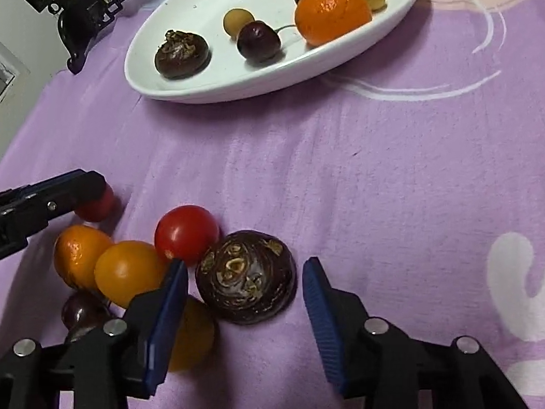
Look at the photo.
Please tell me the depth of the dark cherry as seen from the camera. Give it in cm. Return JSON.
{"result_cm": 14.3}
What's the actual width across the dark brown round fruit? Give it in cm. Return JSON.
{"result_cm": 4.1}
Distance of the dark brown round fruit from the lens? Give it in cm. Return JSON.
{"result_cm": 11.7}
